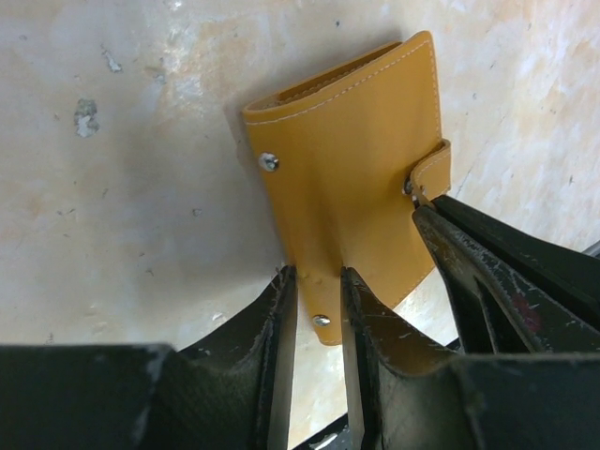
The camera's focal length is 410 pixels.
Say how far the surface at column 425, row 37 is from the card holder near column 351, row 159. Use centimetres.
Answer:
Best guess: 5.3 centimetres.
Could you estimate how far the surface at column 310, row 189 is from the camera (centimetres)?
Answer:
Estimated at 13.2 centimetres.
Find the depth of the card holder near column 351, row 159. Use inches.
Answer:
Estimated at 5.3 inches.
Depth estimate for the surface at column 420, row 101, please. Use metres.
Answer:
0.148 metres, roughly.
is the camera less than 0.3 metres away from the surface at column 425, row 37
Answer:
Yep.
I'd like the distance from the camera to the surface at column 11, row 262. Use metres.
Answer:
Close to 0.102 metres.
